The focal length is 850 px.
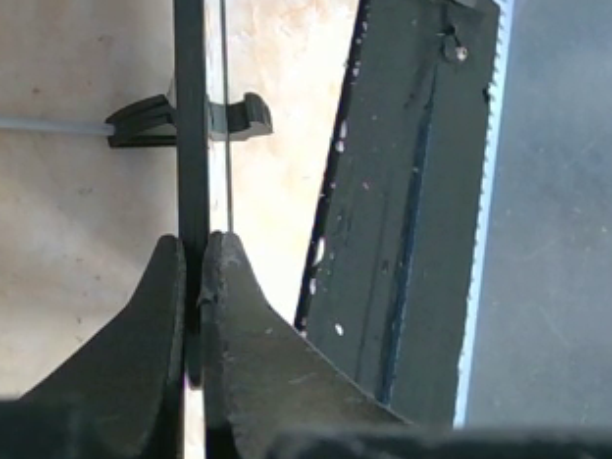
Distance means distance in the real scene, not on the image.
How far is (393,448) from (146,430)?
0.04 m

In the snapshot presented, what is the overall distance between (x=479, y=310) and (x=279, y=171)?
0.17m

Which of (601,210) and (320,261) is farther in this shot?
(601,210)

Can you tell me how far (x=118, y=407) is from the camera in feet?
0.26

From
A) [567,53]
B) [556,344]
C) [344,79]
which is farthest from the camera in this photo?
[567,53]

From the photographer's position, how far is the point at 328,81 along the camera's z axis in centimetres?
44.8

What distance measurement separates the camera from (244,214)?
39.6 cm

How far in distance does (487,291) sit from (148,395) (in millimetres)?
455

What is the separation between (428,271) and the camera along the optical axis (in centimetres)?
48.1

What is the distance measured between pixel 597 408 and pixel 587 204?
0.14 meters

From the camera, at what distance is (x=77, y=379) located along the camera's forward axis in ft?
0.28

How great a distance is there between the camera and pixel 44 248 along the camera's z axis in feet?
1.05

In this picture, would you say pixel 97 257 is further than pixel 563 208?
No

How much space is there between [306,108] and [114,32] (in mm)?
118

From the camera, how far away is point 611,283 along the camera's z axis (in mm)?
628

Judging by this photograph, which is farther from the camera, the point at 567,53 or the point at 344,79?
the point at 567,53

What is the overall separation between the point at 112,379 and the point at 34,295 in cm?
24.5

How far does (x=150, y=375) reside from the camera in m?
0.09

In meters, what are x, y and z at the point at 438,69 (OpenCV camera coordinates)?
(0.077, -0.096, 0.511)

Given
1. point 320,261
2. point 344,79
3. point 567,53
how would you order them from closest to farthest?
point 320,261 < point 344,79 < point 567,53

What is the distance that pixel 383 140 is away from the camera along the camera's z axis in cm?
47.0

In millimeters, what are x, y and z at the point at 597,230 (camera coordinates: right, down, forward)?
(200, -1, 624)

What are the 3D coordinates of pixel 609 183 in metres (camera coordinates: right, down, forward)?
(0.217, -0.035, 0.646)
